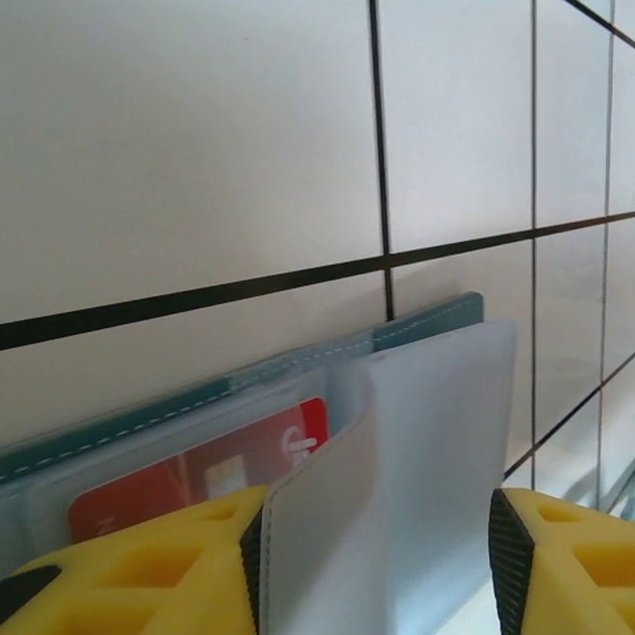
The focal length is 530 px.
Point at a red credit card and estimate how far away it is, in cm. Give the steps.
Position in the image: (258, 453)
Edges: (71, 529), (326, 427)
Apparent size = sqrt((326 - 71)^2 + (529 - 427)^2) = 275 px
Actual size: about 5.2 cm
Depth = focal length * actual size / apparent size = 530 * 5.2 / 275 = 10.0 cm
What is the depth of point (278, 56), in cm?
11.2
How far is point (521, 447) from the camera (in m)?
0.23
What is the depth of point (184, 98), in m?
0.10
